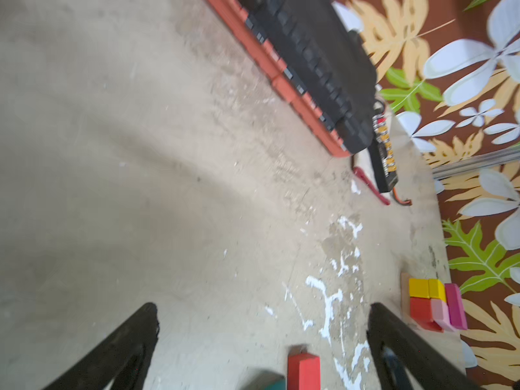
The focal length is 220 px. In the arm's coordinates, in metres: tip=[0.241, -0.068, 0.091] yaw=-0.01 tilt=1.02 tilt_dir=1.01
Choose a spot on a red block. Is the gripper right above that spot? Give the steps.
Red block: pixel (304, 363)
Going straight down, the gripper lands at: (183, 303)
Gap right in the picture ≈ 0.111 m
Gap up in the picture ≈ -0.052 m
Picture right, in the arm's axes = (cos(yaw), sin(yaw)) = (cos(-0.01), sin(-0.01)) = (1.000, -0.010)
Picture up, in the arm's axes = (-sin(yaw), cos(yaw)) = (0.010, 1.000)
Move = gap right * picture right + gap up * picture up = 0.111 * (1.000, -0.010) + (-0.052) * (0.010, 1.000) = (0.110, -0.053) m
Goal = tip + move = (0.241, -0.068) + (0.110, -0.053) = (0.351, -0.121) m
Distance to move = sqrt(0.110^2 + (-0.053)^2) = 0.122 m
Lined up (within 0.02 m)? 0.122 >= 0.02, so no
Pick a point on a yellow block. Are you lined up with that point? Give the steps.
Yellow block: pixel (419, 285)
Going straight down, the gripper lands at: (183, 303)
Gap right in the picture ≈ 0.394 m
Gap up in the picture ≈ 0.002 m
Picture right, in the arm's axes = (cos(yaw), sin(yaw)) = (cos(-0.01), sin(-0.01)) = (1.000, -0.010)
Picture up, in the arm's axes = (-sin(yaw), cos(yaw)) = (0.010, 1.000)
Move = gap right * picture right + gap up * picture up = 0.394 * (1.000, -0.010) + 0.002 * (0.010, 1.000) = (0.394, -0.002) m
Goal = tip + move = (0.241, -0.068) + (0.394, -0.002) = (0.635, -0.070) m
Distance to move = sqrt(0.394^2 + (-0.002)^2) = 0.394 m
Lined up (within 0.02 m)? 0.394 >= 0.02, so no
